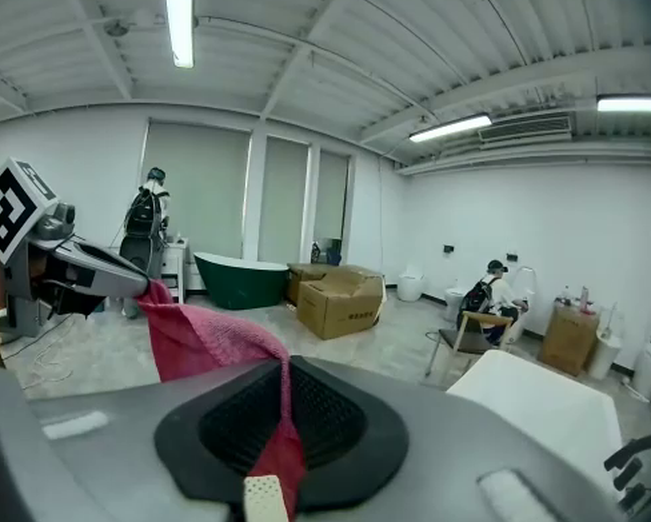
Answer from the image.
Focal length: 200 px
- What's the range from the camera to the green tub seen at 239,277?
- 88.9 inches
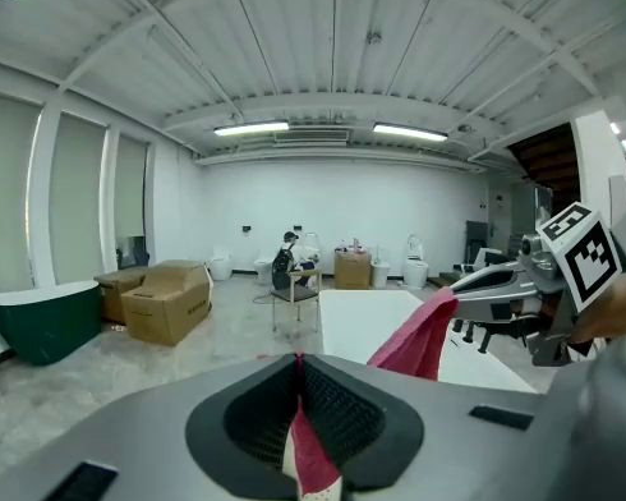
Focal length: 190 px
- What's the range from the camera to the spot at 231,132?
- 109.4 inches
